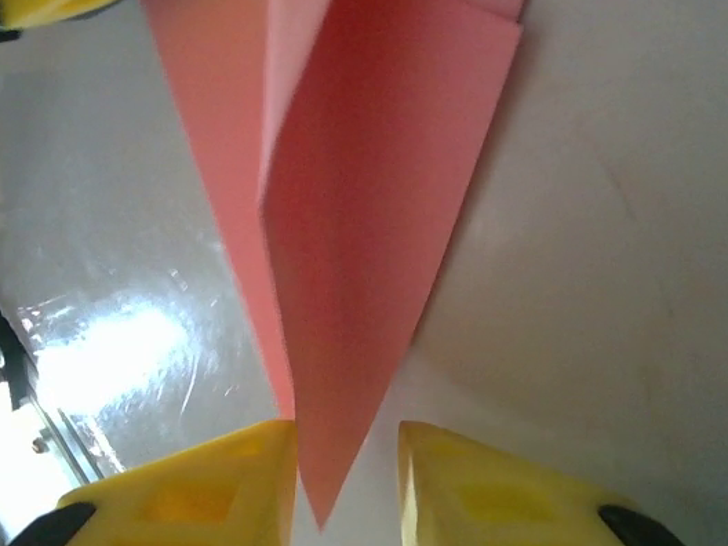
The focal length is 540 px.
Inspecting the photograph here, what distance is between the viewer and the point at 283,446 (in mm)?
81

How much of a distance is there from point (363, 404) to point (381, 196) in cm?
4.2

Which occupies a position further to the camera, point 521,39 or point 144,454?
point 144,454

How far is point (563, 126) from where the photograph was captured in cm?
6.9

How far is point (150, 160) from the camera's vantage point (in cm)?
14.2

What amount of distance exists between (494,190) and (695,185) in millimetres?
25

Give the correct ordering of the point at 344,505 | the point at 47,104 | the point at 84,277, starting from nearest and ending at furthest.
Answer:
the point at 344,505, the point at 47,104, the point at 84,277

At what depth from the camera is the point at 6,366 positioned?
0.319 meters

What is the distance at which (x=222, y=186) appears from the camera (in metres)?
0.122

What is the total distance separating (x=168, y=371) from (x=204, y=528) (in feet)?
0.410

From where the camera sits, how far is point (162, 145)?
5.35 inches

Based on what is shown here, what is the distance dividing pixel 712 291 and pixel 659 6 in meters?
0.032

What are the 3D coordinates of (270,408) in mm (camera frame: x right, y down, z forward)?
(-24, 35, 139)

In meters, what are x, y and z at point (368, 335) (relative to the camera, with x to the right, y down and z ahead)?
(0.001, 0.011, 0.099)

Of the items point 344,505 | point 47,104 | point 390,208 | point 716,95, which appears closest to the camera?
point 716,95

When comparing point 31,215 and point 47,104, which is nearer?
point 47,104

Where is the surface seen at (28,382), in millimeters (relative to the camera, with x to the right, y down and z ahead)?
(-214, 70, 336)

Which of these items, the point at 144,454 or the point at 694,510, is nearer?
the point at 694,510

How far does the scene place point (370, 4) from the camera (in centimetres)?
7.8

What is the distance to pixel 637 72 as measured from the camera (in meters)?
0.062

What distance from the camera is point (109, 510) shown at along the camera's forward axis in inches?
2.45
